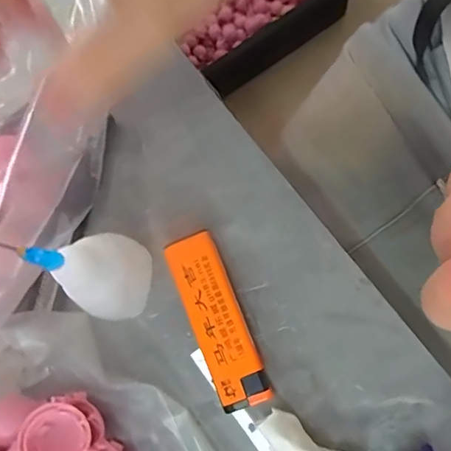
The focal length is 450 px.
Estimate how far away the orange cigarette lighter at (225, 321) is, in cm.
20.6
